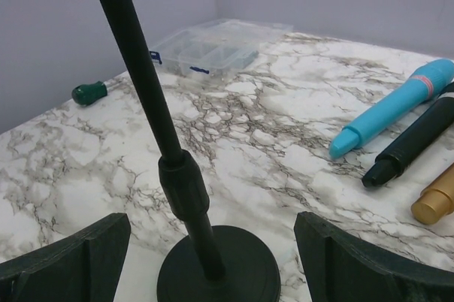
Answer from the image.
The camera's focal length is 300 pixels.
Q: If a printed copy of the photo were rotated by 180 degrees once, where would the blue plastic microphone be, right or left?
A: left
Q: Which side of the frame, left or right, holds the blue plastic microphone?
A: right
